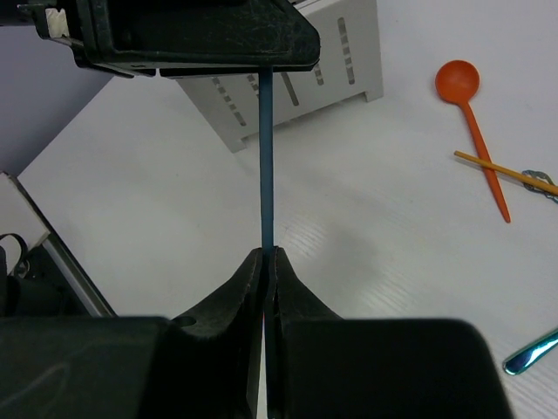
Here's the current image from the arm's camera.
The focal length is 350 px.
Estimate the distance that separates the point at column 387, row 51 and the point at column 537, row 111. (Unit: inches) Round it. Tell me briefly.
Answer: They're about 7 in apart.
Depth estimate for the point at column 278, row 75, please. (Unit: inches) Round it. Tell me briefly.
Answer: Looks like 13 in.
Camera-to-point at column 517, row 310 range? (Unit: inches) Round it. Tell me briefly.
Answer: Roughly 10 in from the viewpoint.
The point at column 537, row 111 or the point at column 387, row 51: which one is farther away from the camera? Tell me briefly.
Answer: It would be the point at column 387, row 51.
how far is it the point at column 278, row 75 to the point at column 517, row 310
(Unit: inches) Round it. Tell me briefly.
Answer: I'd say 11 in.
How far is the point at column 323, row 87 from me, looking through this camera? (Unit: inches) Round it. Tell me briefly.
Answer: About 14 in.
